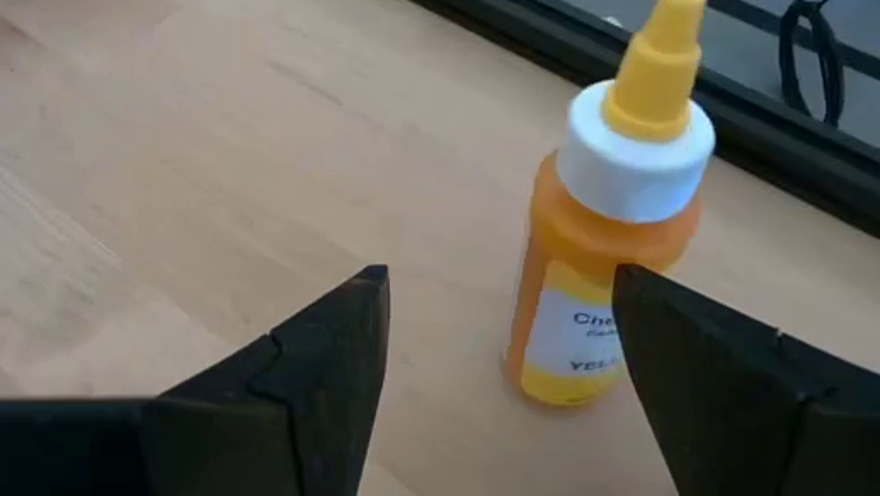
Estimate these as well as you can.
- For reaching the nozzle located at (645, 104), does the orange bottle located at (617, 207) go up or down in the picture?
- up
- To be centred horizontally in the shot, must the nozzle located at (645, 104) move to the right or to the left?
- left
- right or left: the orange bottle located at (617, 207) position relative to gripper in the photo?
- right
